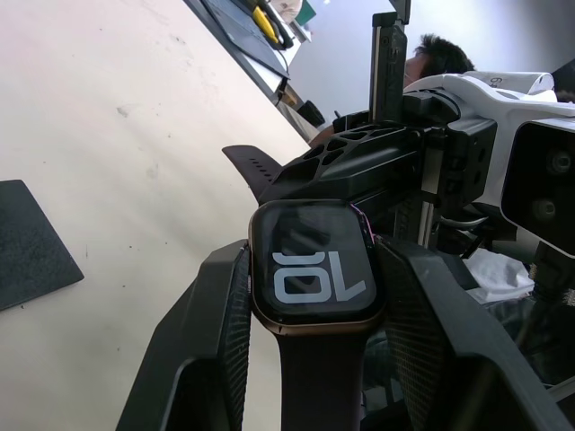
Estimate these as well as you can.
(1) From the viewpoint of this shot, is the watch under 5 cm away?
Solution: No.
